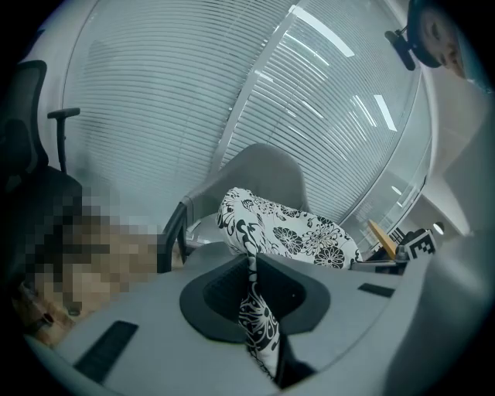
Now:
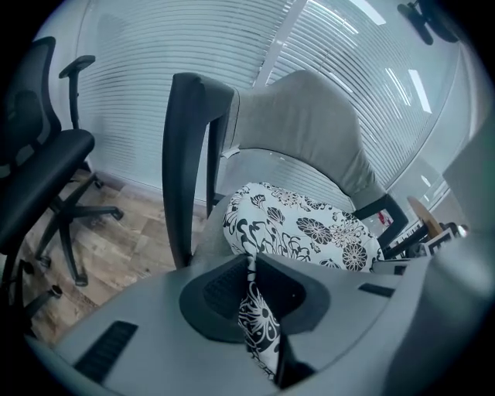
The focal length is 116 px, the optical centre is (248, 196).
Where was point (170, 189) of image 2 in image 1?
moved
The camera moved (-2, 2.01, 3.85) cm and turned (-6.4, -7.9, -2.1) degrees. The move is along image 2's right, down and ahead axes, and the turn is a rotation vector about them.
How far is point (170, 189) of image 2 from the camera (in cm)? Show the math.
Match in image 1: it moved, so can't triangulate
Depth ≈ 8.4 cm
